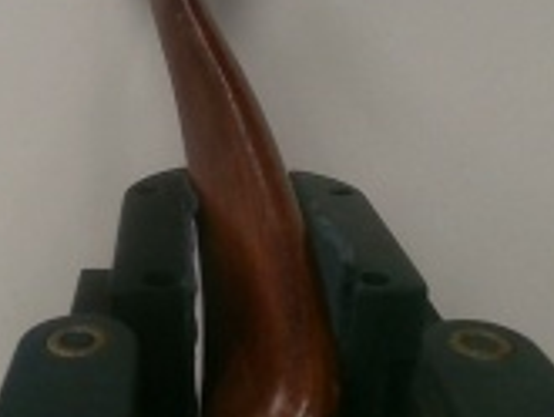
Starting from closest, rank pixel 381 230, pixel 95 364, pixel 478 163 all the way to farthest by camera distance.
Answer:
1. pixel 95 364
2. pixel 381 230
3. pixel 478 163

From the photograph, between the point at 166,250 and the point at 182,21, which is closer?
the point at 166,250

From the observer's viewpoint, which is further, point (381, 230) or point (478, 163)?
point (478, 163)

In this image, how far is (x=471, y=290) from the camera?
0.13m

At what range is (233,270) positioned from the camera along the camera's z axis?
0.311 feet

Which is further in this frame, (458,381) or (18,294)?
(18,294)

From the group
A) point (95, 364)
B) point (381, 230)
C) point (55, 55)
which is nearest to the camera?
point (95, 364)

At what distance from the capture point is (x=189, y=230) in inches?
3.80

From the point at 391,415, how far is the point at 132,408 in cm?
3.3

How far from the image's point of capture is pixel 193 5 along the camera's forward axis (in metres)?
0.12

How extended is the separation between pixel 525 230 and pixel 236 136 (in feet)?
0.20

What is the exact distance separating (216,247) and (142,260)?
0.54 inches

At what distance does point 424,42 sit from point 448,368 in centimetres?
9.2

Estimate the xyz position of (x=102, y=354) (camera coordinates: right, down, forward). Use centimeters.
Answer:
(-1.8, 1.5, 7.2)

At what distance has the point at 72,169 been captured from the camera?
0.16 meters

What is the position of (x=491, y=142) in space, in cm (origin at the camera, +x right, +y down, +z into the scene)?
(3.9, -1.2, 14.2)

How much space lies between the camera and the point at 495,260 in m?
0.13

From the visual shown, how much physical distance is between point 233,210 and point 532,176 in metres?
0.07

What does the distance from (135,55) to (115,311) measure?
9.9cm

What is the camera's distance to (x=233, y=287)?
0.09 meters

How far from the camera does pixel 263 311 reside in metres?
0.09

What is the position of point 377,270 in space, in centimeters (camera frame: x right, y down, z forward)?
(1.1, 0.7, 8.5)

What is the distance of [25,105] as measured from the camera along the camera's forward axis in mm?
169
